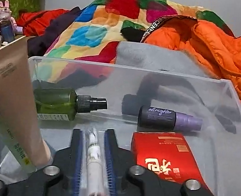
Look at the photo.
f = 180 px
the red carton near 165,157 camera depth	15.5 centimeters.
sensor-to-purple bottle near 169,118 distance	21.2 centimeters.
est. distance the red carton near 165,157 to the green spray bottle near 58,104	13.5 centimeters.
